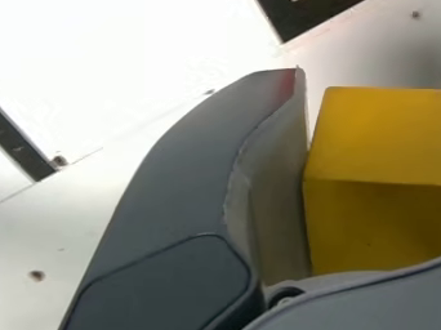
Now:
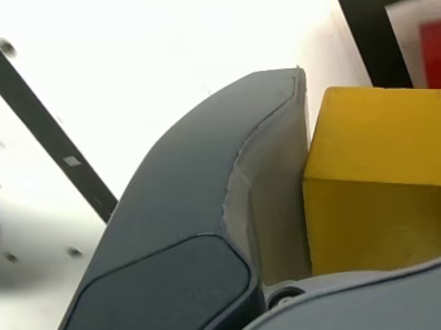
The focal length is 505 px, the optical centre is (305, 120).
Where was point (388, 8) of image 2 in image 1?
out of view
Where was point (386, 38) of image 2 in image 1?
out of view
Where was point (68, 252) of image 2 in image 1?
out of view
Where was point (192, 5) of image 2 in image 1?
out of view
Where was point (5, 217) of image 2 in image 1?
out of view
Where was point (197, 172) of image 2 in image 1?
on the gripper
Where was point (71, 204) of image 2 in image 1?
out of view
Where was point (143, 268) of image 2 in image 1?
on the gripper
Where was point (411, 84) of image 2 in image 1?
out of view
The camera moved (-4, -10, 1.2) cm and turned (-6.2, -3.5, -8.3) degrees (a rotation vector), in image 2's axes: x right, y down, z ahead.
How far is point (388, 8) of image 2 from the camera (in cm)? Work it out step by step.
Same point in image 1: out of view, so can't triangulate
Depth ≈ 22.1 cm
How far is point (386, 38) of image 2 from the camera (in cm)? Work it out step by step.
Same point in image 1: out of view, so can't triangulate
Depth ≈ 22.8 cm
